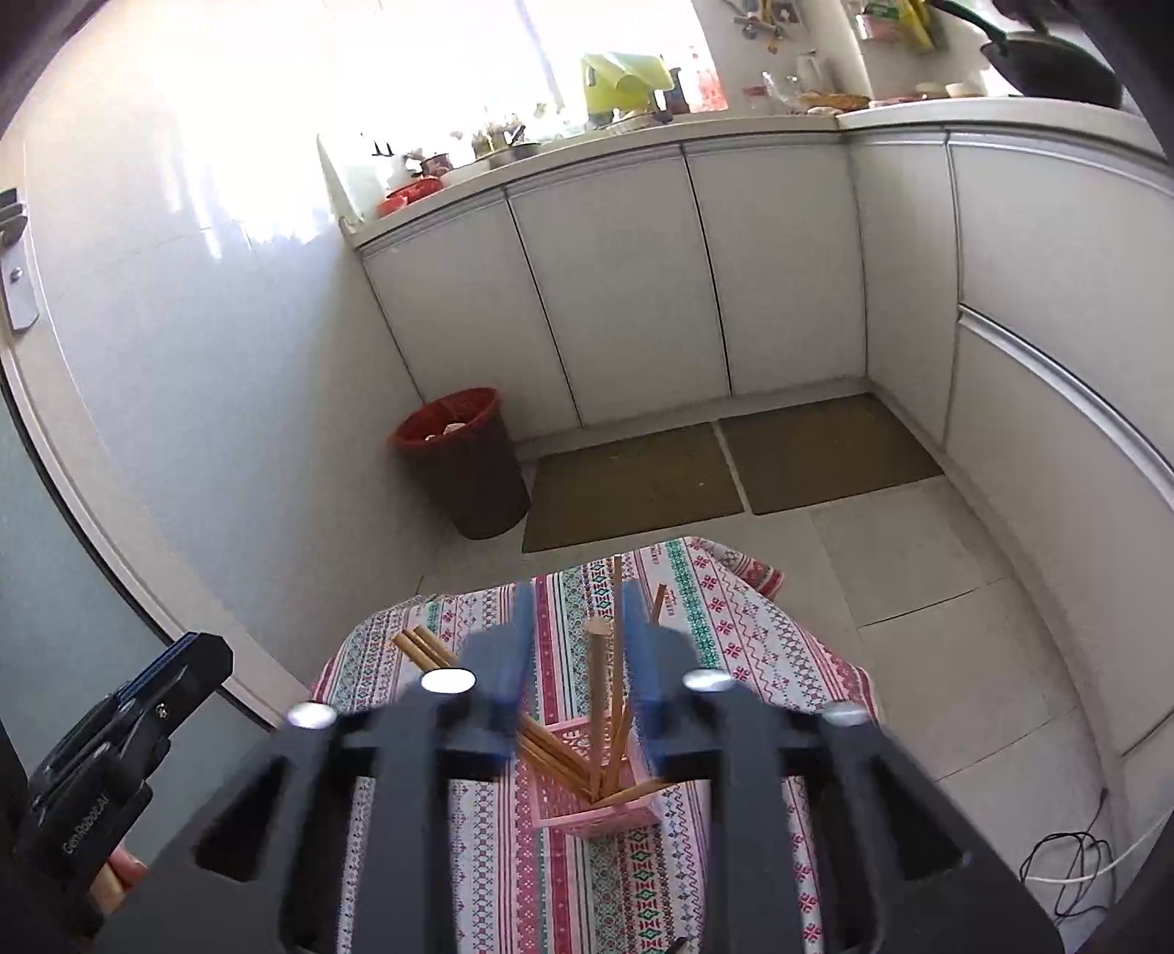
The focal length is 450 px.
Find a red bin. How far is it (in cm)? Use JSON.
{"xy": [467, 468], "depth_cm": 96.0}
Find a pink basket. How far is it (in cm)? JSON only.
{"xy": [560, 809], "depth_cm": 25.4}
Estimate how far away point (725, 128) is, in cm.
70.8
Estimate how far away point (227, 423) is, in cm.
53.5
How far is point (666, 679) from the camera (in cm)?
8.2
